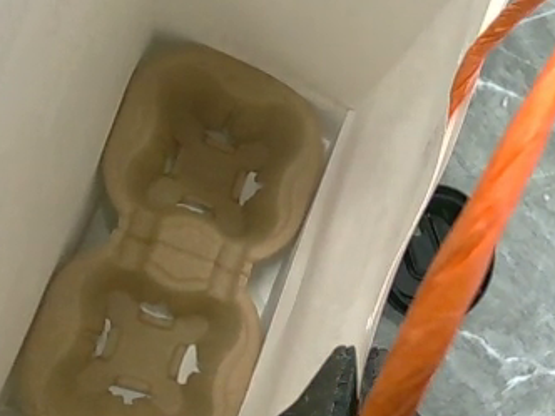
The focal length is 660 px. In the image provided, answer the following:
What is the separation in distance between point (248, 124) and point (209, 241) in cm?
6.0

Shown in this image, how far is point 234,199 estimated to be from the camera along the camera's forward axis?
332 mm

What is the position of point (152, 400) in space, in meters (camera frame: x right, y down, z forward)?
(-0.056, 0.087, 0.302)

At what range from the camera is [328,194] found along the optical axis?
1.078 feet

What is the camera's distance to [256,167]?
33.6 cm

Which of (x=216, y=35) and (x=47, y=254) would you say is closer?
(x=47, y=254)

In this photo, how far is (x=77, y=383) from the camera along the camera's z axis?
0.298m

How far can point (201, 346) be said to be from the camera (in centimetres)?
31.1

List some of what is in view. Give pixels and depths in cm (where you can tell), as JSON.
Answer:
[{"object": "cardboard carrier", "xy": [181, 253], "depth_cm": 31.3}, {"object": "loose black lid", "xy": [440, 241]}]

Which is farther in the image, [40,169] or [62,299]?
[62,299]

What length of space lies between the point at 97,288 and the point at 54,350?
0.104 ft

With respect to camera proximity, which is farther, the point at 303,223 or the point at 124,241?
the point at 303,223

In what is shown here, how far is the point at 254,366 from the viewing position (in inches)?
12.49

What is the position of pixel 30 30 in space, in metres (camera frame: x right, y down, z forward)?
(-0.071, -0.051, 0.212)

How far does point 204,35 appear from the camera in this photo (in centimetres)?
32.0

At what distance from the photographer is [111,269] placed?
304 mm

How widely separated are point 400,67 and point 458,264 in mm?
216

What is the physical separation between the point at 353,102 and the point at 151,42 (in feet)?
0.315
